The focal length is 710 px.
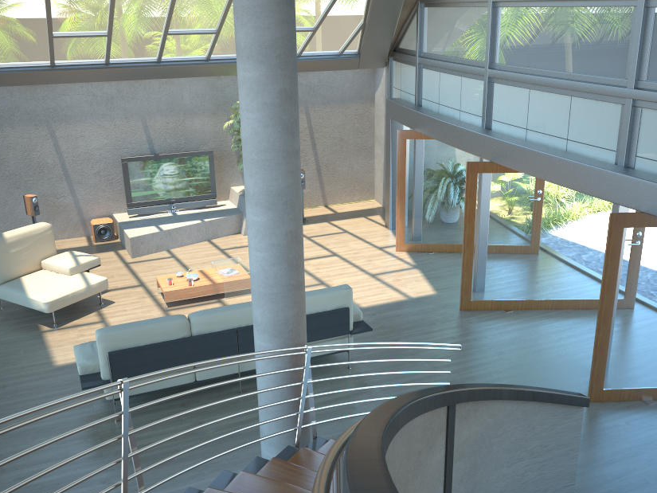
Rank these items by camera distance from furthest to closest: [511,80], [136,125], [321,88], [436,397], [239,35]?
1. [321,88]
2. [136,125]
3. [511,80]
4. [239,35]
5. [436,397]

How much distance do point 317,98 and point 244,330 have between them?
739cm

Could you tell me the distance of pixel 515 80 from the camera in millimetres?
8275

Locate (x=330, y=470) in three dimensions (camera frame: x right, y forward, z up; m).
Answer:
(0.00, 1.81, -0.58)

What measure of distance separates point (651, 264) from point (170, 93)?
875 centimetres

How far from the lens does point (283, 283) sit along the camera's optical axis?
480 cm

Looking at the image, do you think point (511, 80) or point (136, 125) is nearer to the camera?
point (511, 80)

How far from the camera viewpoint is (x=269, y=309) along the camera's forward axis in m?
4.87

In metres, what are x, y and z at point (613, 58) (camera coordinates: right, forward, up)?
(2.77, 6.83, 1.83)

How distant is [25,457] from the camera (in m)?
6.38

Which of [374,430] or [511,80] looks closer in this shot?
[374,430]

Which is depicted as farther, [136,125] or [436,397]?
[136,125]

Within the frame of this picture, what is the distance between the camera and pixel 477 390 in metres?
4.06

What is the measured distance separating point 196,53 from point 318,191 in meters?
3.99

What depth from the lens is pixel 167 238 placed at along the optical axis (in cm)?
1177

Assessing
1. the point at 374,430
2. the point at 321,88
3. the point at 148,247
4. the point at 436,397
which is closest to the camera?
the point at 374,430

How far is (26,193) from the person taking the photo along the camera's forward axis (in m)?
12.1

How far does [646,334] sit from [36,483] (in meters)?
5.75

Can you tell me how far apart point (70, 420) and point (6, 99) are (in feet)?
21.9

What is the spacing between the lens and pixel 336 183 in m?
14.2

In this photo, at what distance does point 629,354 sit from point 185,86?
8.79m

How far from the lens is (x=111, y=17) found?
31.1 feet

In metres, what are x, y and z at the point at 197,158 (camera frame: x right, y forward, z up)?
(-2.31, 12.58, 1.55)
